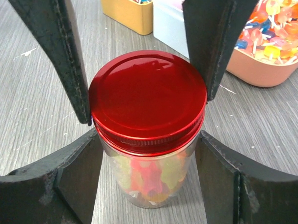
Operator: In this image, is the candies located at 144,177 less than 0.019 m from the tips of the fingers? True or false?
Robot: false
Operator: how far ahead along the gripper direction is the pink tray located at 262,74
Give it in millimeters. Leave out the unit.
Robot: 110
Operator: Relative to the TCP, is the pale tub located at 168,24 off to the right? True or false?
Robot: true
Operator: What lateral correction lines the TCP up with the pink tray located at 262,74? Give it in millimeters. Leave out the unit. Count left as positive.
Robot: -133
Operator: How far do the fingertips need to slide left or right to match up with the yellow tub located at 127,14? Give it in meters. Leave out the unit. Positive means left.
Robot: +0.039
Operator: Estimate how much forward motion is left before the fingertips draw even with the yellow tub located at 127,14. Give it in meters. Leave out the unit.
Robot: 0.252
